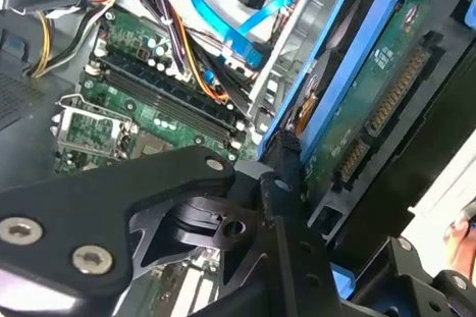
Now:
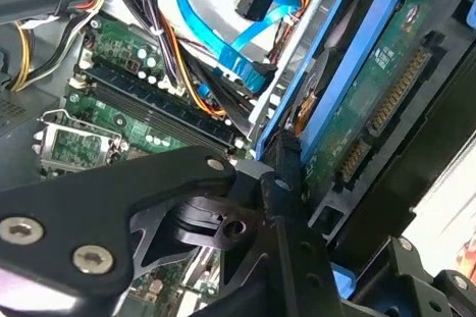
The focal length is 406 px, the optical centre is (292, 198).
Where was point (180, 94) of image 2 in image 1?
[187, 80]
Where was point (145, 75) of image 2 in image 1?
[154, 63]
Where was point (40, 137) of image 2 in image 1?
[57, 119]
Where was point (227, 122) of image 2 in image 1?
[229, 107]
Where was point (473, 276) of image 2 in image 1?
[458, 253]
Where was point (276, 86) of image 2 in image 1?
[273, 71]
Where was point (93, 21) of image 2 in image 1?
[107, 13]
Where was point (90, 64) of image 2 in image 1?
[104, 52]
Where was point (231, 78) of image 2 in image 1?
[233, 66]
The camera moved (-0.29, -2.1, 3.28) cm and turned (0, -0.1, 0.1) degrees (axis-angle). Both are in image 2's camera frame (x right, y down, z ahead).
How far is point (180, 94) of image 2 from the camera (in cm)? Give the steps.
Same point in image 1: (187, 80)
Lens distortion: small
Without the rotation = (187, 80) rotated by (0, 0.1, -0.1) degrees = (188, 80)
Shift in y = 80 - 94 = -14 px
Pixels from centre = 80 - 198 = -118 px
Depth = (focal length * move down - pixels from centre * move ahead) / shift = (406 * (-2.1) - (-118) * 3.28) / (-14) = (-852.6 - (-387.04)) / (-14) = -465.56 / (-14) = 33.3 cm
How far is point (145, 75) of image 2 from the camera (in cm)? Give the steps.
Same point in image 1: (154, 63)
Lens distortion: small
Without the rotation = (154, 63) rotated by (0, 0.1, -0.1) degrees = (155, 63)
Shift in y = 63 - 75 = -12 px
Pixels from centre = 63 - 198 = -135 px
Depth = (focal length * move down - pixels from centre * move ahead) / shift = (406 * (-2.1) - (-135) * 3.28) / (-12) = (-852.6 - (-442.8)) / (-12) = -409.8 / (-12) = 34.1 cm
